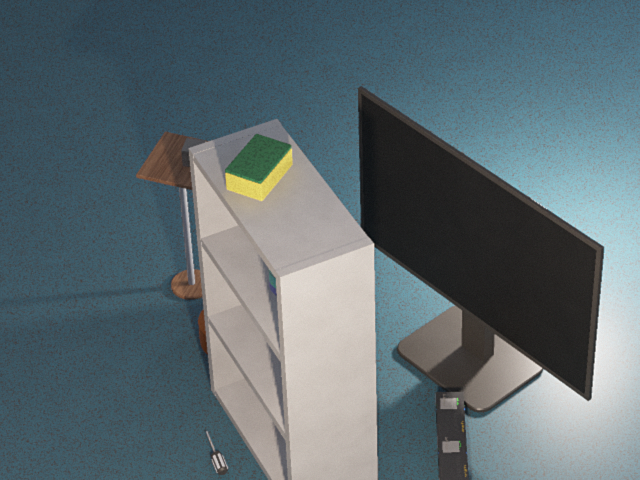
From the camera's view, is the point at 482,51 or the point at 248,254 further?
the point at 482,51

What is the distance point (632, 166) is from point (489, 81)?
0.38 meters

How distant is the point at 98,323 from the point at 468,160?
79.0 centimetres

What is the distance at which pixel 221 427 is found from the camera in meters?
3.50

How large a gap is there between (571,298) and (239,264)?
52.6cm

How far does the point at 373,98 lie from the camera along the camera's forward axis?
11.269 ft

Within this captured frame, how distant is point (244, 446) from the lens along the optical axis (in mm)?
3469

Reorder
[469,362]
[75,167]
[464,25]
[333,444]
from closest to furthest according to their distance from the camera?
[333,444]
[469,362]
[75,167]
[464,25]

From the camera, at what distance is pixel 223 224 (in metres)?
3.31

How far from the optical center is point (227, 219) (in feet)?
10.86

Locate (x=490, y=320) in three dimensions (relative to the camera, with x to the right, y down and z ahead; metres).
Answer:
(0.286, 0.135, 3.484)

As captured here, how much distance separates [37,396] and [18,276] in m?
0.31

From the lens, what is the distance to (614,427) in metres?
3.48

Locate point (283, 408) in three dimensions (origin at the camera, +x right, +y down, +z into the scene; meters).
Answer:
(-0.058, 0.266, 3.270)

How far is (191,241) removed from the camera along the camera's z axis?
12.629 ft

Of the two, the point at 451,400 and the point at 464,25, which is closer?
the point at 451,400

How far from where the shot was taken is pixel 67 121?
4.12 m
